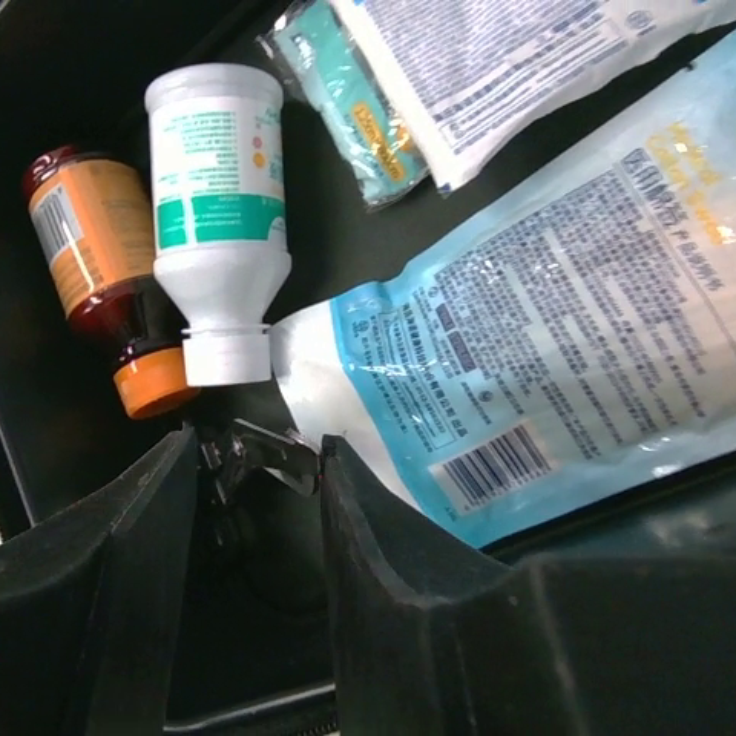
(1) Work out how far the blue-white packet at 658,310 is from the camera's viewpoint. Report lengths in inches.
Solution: 6.6 in.
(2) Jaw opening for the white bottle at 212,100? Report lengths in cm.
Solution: 4.0 cm.
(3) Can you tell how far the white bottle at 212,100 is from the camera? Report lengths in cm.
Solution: 20.3 cm.
